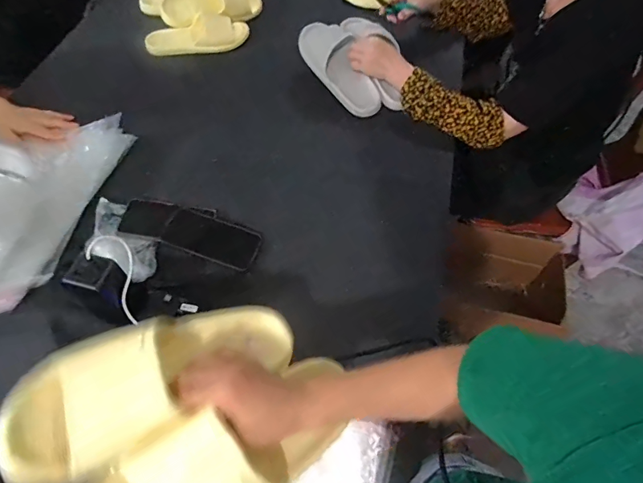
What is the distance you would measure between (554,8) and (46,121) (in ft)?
3.641

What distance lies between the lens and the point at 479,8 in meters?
1.056

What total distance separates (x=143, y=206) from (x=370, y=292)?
533 millimetres

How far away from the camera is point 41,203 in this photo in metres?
0.736

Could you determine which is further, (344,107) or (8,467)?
(344,107)

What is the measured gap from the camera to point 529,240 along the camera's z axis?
125.3 centimetres

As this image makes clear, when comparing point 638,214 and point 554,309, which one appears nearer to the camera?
point 638,214

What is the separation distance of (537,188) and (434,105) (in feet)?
1.688

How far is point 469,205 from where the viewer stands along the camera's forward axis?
1.251 metres

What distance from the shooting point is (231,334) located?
435 mm

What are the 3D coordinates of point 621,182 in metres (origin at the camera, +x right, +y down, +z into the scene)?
(0.891, -0.173, 1.202)

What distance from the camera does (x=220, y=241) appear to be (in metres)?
0.717

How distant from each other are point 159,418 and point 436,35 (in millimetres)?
1070

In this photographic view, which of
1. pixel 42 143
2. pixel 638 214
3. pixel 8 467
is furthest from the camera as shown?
pixel 638 214

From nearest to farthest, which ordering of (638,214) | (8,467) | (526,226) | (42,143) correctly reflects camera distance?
1. (8,467)
2. (42,143)
3. (638,214)
4. (526,226)

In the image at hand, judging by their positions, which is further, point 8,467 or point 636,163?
point 636,163

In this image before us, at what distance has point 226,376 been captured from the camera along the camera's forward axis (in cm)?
36.2

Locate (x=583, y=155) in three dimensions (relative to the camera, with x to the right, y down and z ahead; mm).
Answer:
(678, -224, 1049)

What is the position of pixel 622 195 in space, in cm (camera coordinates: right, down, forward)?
(81.3, -12.4, 109.6)

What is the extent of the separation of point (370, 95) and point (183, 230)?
497 millimetres

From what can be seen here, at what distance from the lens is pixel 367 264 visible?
0.968 metres

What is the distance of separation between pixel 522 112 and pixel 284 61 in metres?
0.647

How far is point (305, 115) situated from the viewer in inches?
36.58
